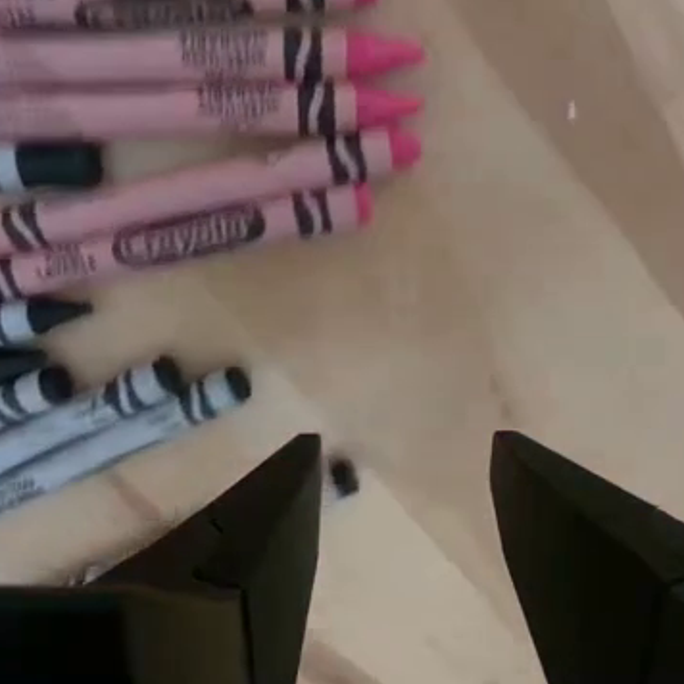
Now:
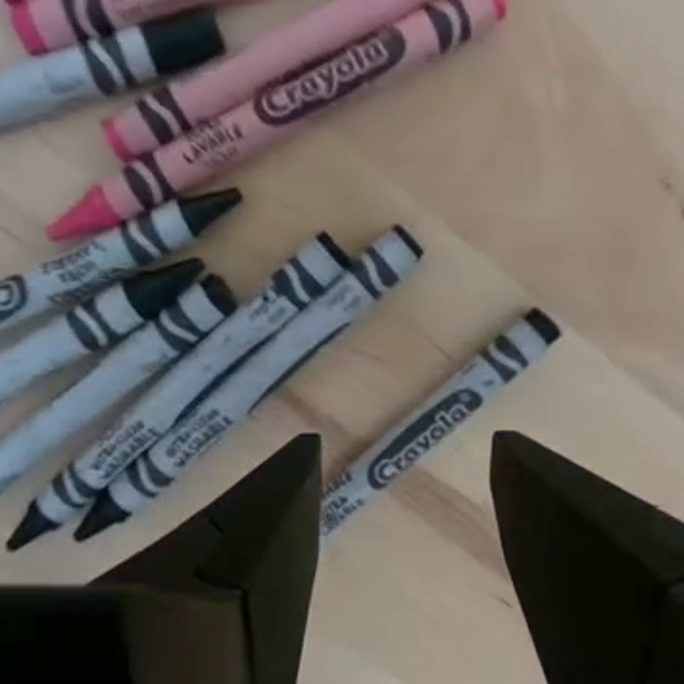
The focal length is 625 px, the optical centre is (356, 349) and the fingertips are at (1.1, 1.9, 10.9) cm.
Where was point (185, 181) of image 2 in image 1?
[35, 289]
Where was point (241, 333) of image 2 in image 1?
[65, 425]
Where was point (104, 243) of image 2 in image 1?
out of view
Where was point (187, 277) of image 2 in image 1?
[26, 366]
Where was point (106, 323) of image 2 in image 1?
out of view
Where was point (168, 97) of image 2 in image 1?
[31, 216]
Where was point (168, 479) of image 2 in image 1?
out of view
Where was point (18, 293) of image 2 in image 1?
out of view
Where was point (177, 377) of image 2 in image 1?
[0, 445]
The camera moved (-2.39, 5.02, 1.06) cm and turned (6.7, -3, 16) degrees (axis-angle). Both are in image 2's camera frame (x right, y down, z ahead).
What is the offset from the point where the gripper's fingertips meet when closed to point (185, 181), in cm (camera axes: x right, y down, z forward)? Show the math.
In image 1: (35, 289)
Lens distortion: small
Without the rotation = (35, 289) rotated by (-6.7, 3, -16) degrees = (80, 446)
Disparity in y = 446 - 181 = 265 px
Pixels from centre = 446 - 349 = 97 px
Depth = (focal length × move down - pixels from centre × move ahead) / disparity = (625 × 5.02 - 97 × 1.06) / 265 = (3137.5 - 102.82) / 265 = 3034.68 / 265 = 11.5 cm
Right of the camera = (x - centre x) × depth / focal length = (185 - 356) × 11.5 / 625 = -3.1 cm
Down from the camera = (y - centre y) × depth / focal length = (181 - 349) × 11.5 / 625 = -3.1 cm
From the fingertips = (right, down, depth) - fingertips = (-3.1, -3.1, 11.5) - (1.1, 1.9, 10.9) = (-4.2, -5.0, 0.6) cm
Would the fingertips close on that exact spot? no
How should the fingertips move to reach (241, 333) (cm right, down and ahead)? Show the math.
In image 1: (65, 425)
Lens distortion: small
Without the rotation = (65, 425) rotated by (-6.7, 3, -16) degrees = (138, 571)
Disparity in y = 571 - 333 = 238 px
Pixels from centre = 571 - 349 = 222 px
Depth = (focal length × move down - pixels from centre × move ahead) / disparity = (625 × 5.02 - 222 × 1.06) / 238 = (3137.5 - 235.32) / 238 = 2902.18 / 238 = 12.2 cm
Right of the camera = (x - centre x) × depth / focal length = (241 - 356) × 12.2 / 625 = -2.2 cm
Down from the camera = (y - centre y) × depth / focal length = (333 - 349) × 12.2 / 625 = -0.3 cm
From the fingertips = (right, down, depth) - fingertips = (-2.2, -0.3, 12.2) - (1.1, 1.9, 10.9) = (-3.3, -2.2, 1.3) cm
Would the fingertips close on that exact spot? no
